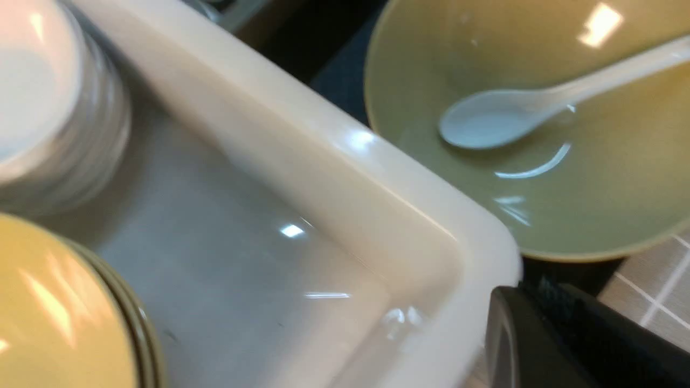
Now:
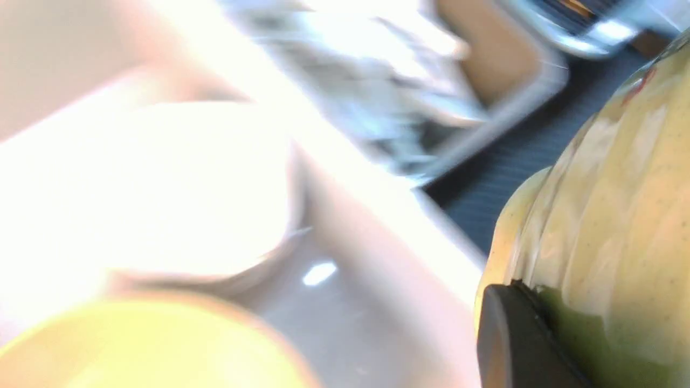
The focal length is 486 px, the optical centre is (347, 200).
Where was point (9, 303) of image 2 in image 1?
out of view
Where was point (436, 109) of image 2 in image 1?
out of view
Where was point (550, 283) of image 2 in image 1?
moved
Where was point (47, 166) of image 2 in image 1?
out of view
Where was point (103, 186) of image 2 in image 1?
out of view
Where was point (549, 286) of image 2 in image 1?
moved
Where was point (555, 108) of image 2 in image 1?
out of view
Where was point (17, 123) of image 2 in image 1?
out of view
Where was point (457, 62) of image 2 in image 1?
out of view
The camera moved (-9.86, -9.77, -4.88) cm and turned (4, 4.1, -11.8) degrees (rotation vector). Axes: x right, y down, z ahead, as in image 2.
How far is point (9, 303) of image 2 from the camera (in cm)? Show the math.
In image 1: out of view, so can't triangulate
Depth ≈ 37.8 cm
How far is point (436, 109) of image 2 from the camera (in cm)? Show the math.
In image 1: out of view, so can't triangulate
Depth ≈ 44.6 cm
